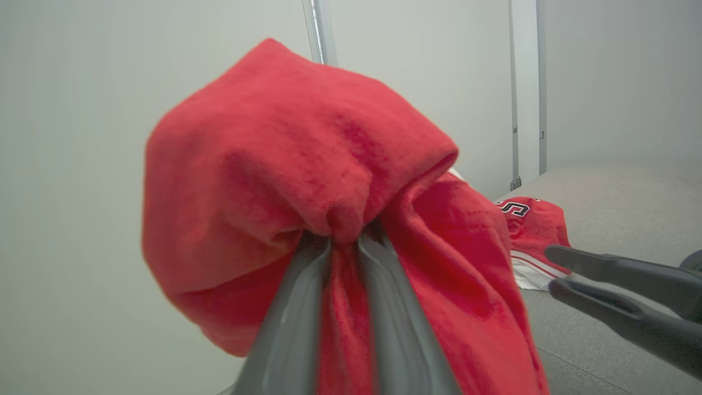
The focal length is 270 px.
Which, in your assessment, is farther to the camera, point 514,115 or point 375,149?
point 514,115

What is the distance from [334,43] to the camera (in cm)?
73.3

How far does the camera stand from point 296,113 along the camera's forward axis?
7.8cm

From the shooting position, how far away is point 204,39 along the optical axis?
0.555 metres

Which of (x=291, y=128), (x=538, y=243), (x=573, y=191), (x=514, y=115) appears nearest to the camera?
(x=291, y=128)

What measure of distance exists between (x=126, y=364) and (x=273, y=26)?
818 millimetres

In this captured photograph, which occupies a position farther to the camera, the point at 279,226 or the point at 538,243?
the point at 538,243

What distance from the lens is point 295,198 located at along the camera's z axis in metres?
0.071

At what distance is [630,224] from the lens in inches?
20.24

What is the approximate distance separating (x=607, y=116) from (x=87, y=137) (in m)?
1.398

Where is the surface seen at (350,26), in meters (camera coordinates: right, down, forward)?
(-0.001, -0.465, 0.754)

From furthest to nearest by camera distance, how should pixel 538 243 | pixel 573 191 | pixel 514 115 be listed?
pixel 514 115 → pixel 573 191 → pixel 538 243

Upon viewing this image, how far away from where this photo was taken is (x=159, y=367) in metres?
0.572

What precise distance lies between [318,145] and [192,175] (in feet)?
0.124

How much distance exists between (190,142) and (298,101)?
0.033 m

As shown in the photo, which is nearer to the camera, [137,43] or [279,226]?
[279,226]

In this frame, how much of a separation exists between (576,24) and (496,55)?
0.373 metres

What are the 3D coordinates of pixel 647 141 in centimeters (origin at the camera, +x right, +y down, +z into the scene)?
(93.9, -15.2, 80.4)

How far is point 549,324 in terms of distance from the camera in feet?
1.172

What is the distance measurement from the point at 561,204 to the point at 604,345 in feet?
1.461

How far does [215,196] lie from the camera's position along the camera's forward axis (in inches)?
2.88

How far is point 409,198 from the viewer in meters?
0.085

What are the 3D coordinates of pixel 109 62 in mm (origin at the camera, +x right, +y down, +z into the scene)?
(-443, -234, 470)
